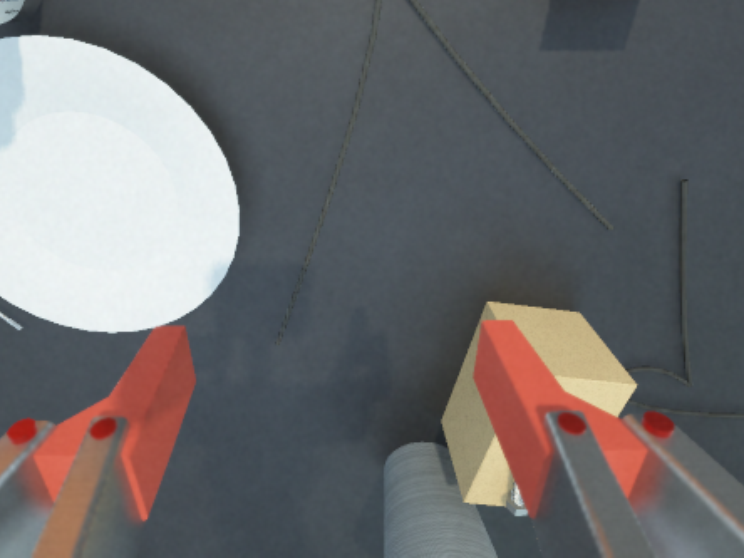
To grasp the box at column 568, row 364, the jaws have to slide right.
Looking through the camera, the box at column 568, row 364 is about 10.3 inches away.
The side-to-side move that centers the gripper on the plate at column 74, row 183 is 5.8 inches to the left.
The left/right displacement of the cup relative to the tool tip is 2.8 inches to the right.
The TCP, moving up or down in the tool frame to center on the cup, needs to go 9.1 inches down.
The point at column 230, row 483 lies to the gripper's left.
The up/down move of the end effector in its own frame that lines it up with the box at column 568, row 364 is 4.0 inches down.
